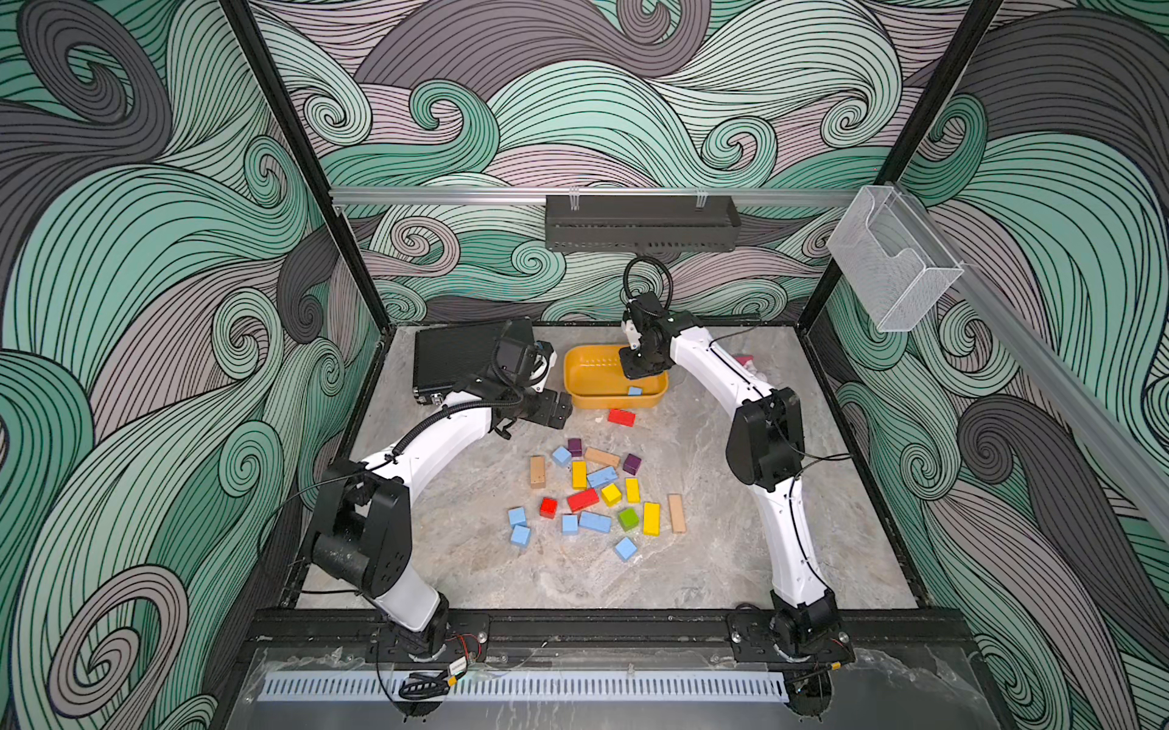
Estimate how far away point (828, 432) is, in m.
1.02
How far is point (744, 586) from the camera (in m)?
0.81
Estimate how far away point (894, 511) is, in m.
0.94
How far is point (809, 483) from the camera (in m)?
0.94
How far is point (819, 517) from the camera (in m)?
0.89
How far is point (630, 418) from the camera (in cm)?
104.5
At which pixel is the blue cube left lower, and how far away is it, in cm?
(520, 535), 84.0 cm
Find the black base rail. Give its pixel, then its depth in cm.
(878, 637), 76.3 cm
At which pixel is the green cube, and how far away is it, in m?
(628, 519), 0.871 m
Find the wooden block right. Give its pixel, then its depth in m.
(677, 507), 0.891 m
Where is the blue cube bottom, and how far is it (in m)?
(625, 550), 0.824 m
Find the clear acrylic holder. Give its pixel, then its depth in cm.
(892, 258), 79.9 cm
